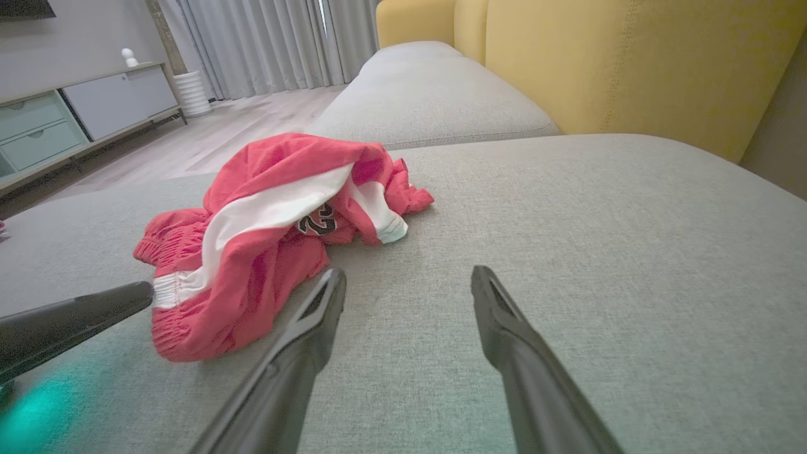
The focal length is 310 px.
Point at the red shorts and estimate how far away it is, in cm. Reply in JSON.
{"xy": [252, 277], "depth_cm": 17.9}
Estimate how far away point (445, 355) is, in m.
0.172
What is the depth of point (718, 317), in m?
0.171
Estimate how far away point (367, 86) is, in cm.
93.0
